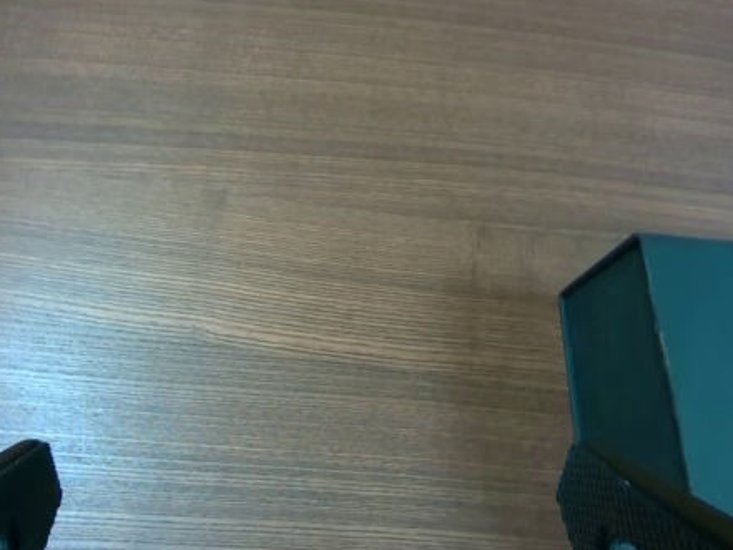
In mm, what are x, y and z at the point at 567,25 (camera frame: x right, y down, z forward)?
(162, -203, 454)

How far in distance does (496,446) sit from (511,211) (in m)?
0.15

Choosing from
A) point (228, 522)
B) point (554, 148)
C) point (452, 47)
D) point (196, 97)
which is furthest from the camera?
point (452, 47)

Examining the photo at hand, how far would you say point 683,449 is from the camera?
232mm

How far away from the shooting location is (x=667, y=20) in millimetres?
474

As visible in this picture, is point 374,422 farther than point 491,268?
No

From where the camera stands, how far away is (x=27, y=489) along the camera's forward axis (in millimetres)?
81

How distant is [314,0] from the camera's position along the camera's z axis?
426 mm

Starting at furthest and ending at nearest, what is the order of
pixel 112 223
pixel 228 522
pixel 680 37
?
pixel 680 37 → pixel 112 223 → pixel 228 522

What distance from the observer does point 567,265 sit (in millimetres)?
357

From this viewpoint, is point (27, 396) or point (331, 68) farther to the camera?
point (331, 68)

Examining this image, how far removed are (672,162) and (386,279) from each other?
0.771 feet

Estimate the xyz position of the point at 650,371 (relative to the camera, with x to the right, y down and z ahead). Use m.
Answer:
(0.128, 0.044, 0.257)

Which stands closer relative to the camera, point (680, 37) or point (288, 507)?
point (288, 507)

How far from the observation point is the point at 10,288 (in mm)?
293

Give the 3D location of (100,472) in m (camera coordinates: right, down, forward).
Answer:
(-0.136, 0.101, 0.262)

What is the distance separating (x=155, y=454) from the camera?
0.27 metres

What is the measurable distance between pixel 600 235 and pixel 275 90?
0.24 m

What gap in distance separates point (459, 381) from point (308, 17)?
29.8cm

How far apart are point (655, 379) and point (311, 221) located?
0.20m

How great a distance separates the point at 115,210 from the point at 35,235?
49mm

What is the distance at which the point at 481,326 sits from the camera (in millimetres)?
330

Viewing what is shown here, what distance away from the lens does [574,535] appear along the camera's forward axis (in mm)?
96
